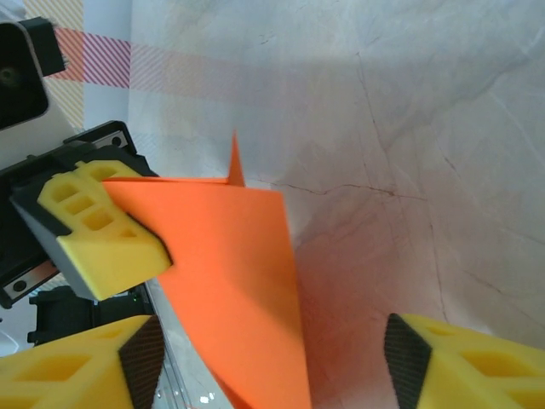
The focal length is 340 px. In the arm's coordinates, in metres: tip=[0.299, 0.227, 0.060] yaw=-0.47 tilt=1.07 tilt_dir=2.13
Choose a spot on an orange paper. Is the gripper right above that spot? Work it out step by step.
Orange paper: at (230, 283)
Spot straight below the gripper: (394, 302)
Offset right in the image ≈ -0.028 m
Offset up in the image ≈ 0.008 m
Image right, in the arm's axes = (cos(yaw), sin(yaw)) = (cos(-0.47), sin(-0.47)) = (0.892, -0.453)
Image up, in the arm's axes = (-sin(yaw), cos(yaw)) = (0.453, 0.892)
Move = offset right × image right + offset up × image up = -0.028 × (0.892, -0.453) + 0.008 × (0.453, 0.892) = (-0.021, 0.020) m
New position = tip + move = (0.299, 0.227) + (-0.021, 0.020) = (0.278, 0.247) m
Distance to move = √((-0.021)² + 0.020²) = 0.029 m
Lined up (within 0.02 m)? 0.029 ≥ 0.02, so no
